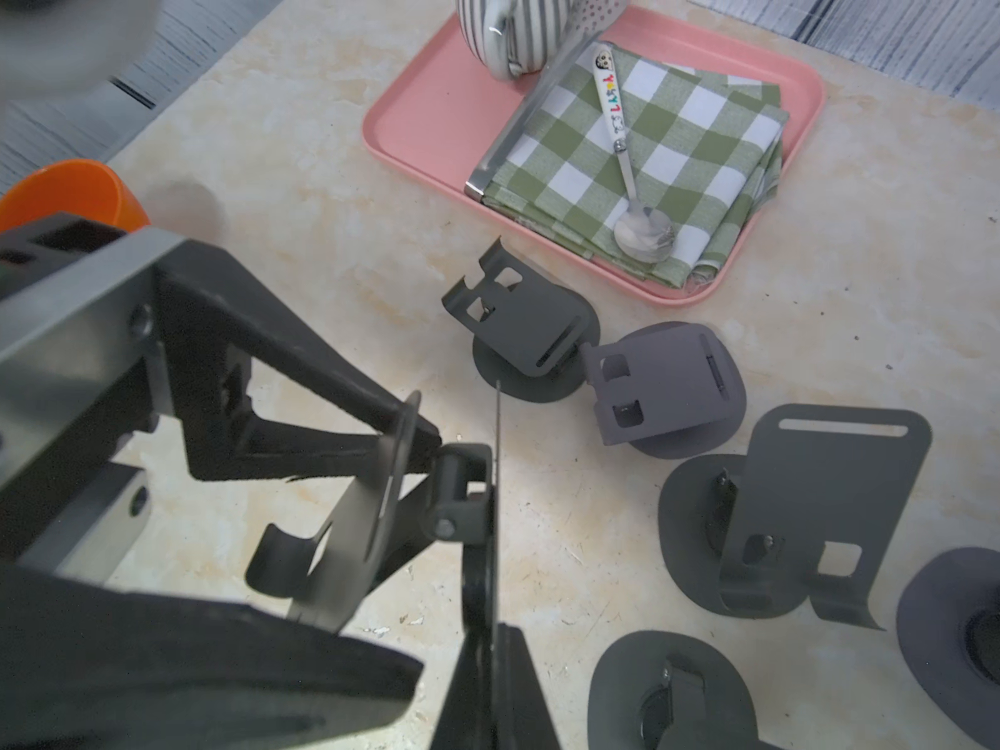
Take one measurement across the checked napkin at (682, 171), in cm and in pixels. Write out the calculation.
Actual span: about 17.1 cm
Edges: (533, 116), (764, 202)
Span in the image = sqrt((764 - 533)^2 + (202 - 116)^2) = 246 px
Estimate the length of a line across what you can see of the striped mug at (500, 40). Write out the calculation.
Actual span: about 6.7 cm
Edges: (465, 40), (559, 40)
Span in the image = 559 - 465 = 94 px
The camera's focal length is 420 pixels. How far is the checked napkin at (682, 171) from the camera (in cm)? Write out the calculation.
Depth = focal length * actual span / span in the image = 420 * 17.1 / 246 = 29.2 cm
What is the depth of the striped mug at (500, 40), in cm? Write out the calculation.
Depth = focal length * actual span / span in the image = 420 * 6.7 / 94 = 29.9 cm
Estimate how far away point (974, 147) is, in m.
0.287
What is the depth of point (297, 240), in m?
0.334
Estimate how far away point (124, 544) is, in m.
0.100
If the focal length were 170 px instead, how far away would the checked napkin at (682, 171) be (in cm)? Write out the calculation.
Depth = focal length * actual span / span in the image = 170 * 17.1 / 246 = 11.8 cm
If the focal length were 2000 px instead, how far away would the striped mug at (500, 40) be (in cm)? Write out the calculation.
Depth = focal length * actual span / span in the image = 2000 * 6.7 / 94 = 142.6 cm
